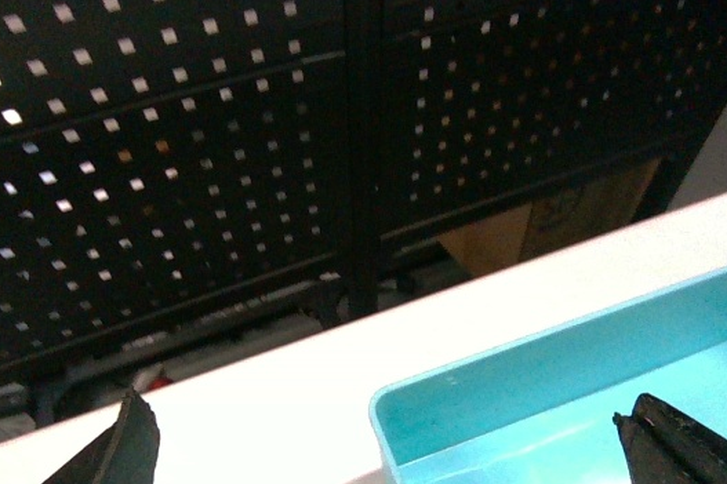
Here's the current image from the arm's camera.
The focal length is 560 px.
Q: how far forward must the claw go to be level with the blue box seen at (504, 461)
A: 18.8 cm
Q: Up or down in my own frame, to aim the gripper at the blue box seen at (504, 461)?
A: Down
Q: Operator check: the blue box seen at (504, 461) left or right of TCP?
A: Right
